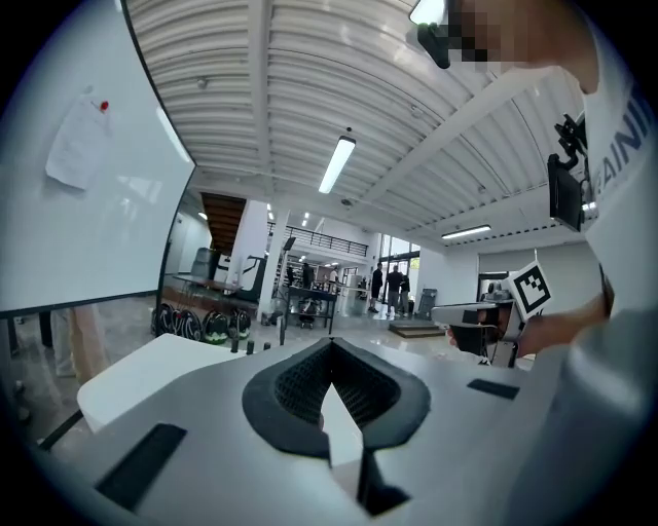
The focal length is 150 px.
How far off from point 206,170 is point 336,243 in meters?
4.557

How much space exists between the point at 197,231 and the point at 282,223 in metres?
3.601

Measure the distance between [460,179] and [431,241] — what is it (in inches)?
122.44

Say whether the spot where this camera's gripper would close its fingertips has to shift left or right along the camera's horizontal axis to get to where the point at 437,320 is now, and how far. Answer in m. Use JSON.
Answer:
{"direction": "right", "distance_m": 0.164}

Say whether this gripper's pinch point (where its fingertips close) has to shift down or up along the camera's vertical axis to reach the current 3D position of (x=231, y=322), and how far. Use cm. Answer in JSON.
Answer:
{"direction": "down", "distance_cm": 82.3}

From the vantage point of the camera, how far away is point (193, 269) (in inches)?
136.55

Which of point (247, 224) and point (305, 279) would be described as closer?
point (247, 224)

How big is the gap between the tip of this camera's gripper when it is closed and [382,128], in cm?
217.8

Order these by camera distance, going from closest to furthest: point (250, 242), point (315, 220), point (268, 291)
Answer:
point (268, 291), point (250, 242), point (315, 220)

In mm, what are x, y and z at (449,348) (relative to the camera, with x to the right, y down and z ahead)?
(2741, 1955, 2743)

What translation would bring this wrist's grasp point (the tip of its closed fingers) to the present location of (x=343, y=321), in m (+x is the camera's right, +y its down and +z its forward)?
(0.354, 1.391, 3.606)

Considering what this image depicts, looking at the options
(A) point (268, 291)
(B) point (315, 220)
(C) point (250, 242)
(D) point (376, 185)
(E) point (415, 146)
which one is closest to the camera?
(E) point (415, 146)

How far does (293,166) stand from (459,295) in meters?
5.674

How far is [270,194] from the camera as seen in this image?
3.164 metres

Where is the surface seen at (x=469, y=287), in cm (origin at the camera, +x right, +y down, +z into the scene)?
(427.3, 73.4, 376.9)

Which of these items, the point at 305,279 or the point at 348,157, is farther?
the point at 305,279

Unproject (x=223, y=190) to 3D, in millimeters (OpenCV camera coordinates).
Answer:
(-2404, -1658, 2946)

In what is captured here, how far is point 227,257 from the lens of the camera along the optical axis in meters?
3.694

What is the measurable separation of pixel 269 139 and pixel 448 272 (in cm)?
598.2

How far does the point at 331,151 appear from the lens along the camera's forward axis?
77.30 inches

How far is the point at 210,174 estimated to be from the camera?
2704 millimetres

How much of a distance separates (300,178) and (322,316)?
2829mm

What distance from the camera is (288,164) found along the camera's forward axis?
2376mm

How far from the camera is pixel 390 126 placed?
4.493 feet

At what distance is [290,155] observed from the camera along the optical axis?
7.013 ft

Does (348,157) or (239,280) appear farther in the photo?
(239,280)

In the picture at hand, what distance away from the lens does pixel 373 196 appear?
2.652 metres
